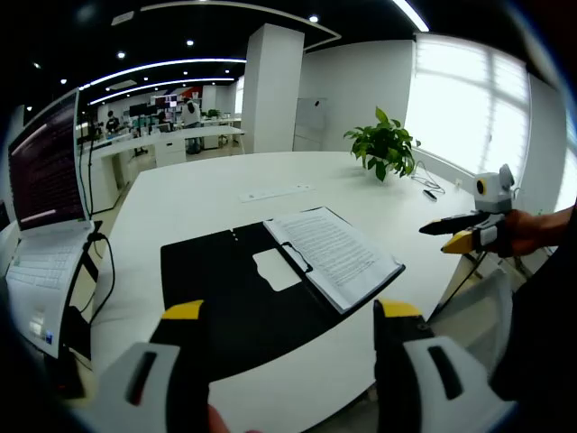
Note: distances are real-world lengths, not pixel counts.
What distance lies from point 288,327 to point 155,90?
8178 millimetres

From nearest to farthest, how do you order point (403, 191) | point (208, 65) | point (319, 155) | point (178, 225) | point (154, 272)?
point (154, 272) < point (178, 225) < point (403, 191) < point (319, 155) < point (208, 65)

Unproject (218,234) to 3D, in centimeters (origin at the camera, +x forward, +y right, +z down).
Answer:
(43.8, -17.5, 4.5)

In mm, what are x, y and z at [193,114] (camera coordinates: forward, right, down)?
(3475, -2218, -2331)

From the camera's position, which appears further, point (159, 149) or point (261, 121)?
point (261, 121)

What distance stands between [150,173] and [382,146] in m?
1.215

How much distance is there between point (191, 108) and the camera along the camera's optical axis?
11.144ft

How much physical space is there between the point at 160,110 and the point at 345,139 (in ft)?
14.395

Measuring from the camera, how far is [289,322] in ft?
0.881

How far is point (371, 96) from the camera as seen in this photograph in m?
2.237

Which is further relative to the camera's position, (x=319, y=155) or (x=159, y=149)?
(x=159, y=149)

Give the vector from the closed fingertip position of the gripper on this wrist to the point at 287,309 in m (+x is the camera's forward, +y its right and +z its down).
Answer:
(0.173, -0.009, 0.096)

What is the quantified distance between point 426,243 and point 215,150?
16.181 ft

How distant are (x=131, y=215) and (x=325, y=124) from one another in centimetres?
331.7

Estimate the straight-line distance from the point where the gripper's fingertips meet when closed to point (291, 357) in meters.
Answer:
0.175

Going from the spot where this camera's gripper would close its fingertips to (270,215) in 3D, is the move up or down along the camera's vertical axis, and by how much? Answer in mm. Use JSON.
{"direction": "up", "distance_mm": 62}

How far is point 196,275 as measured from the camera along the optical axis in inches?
12.74

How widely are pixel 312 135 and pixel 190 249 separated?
11.602 ft

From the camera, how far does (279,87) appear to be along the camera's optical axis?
2466 millimetres

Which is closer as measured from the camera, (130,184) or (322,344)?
(322,344)

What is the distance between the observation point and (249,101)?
2591 millimetres

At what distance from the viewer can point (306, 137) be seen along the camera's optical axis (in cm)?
359.3

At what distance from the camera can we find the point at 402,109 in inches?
76.66

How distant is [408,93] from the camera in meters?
1.774

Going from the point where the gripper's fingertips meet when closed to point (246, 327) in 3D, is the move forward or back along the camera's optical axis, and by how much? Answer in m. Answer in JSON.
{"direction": "forward", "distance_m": 0.136}

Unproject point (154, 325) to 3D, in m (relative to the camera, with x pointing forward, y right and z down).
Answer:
(0.214, -0.224, 0.179)

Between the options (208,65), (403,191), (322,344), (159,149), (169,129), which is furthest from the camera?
(208,65)
